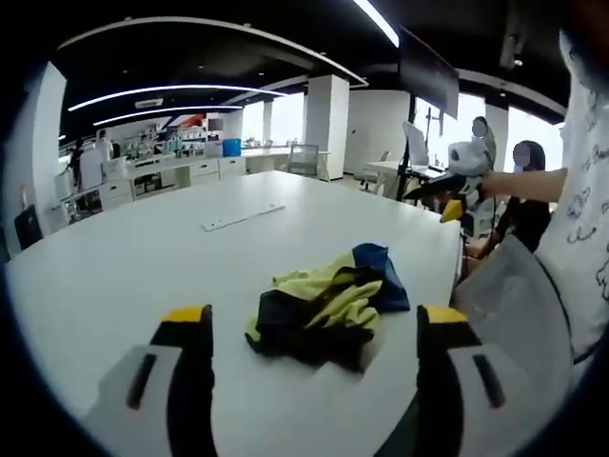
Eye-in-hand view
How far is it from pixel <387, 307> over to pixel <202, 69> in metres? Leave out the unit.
5.29
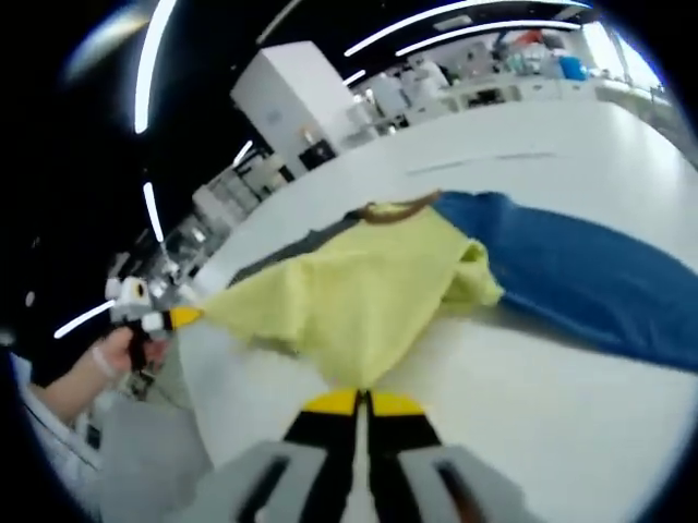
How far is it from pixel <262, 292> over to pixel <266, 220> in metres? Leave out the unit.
0.75
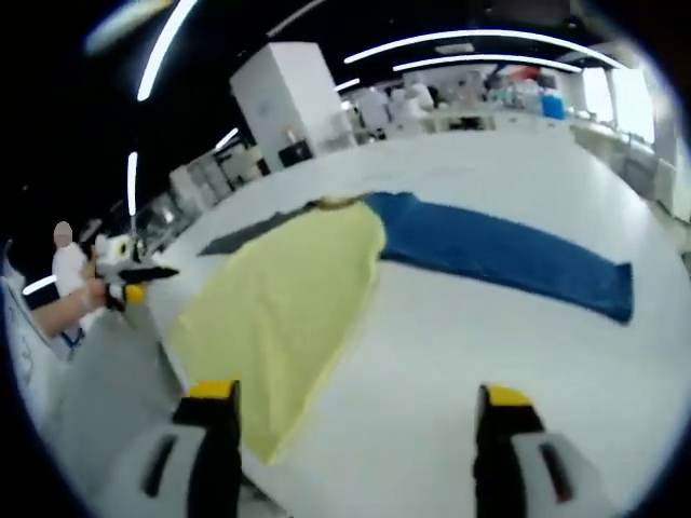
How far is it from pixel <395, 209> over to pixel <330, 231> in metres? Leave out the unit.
0.11
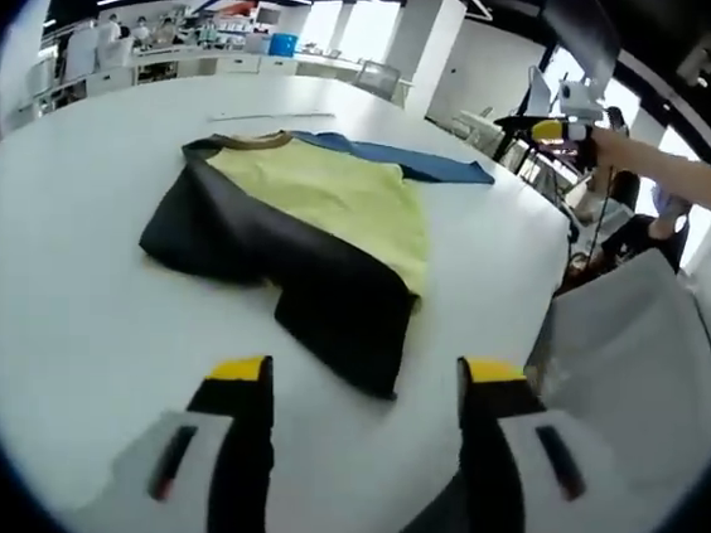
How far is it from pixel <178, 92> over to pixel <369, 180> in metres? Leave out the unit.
0.64
